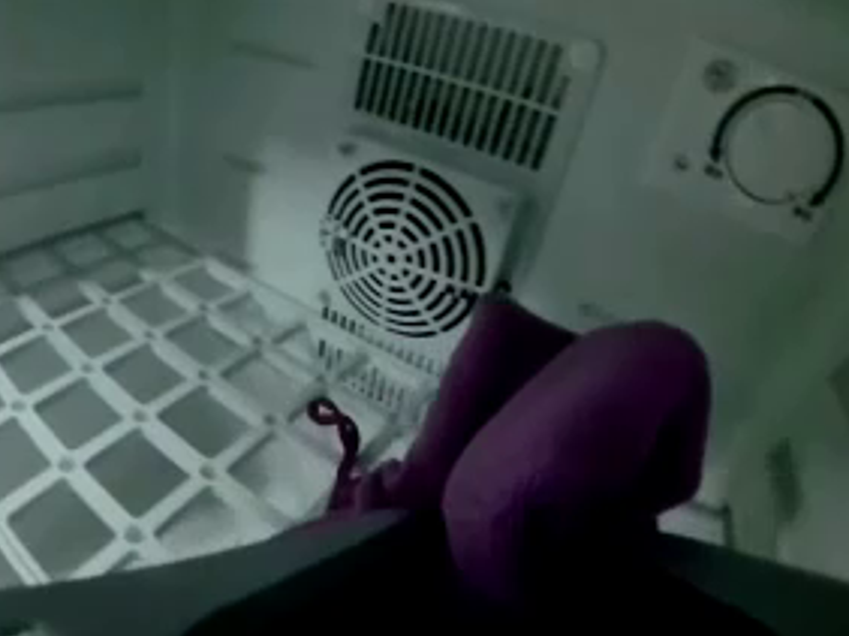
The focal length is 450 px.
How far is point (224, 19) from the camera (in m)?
0.184
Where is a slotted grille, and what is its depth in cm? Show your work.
Location: (477, 85)
Edge pixels: (441, 140), (480, 23)
Size in pixels = √((480 − 441)² + (140 − 23)²) = 123 px
Real size ≈ 4.5 cm
Distance from the camera = focal length × real size / size in pixels = 450 × 4.5 / 123 = 16.5 cm
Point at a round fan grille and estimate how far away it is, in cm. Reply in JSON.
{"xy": [404, 239], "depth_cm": 18.3}
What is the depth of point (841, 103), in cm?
11.4
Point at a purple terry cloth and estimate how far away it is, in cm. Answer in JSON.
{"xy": [579, 471], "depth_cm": 8.4}
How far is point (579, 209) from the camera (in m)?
0.158
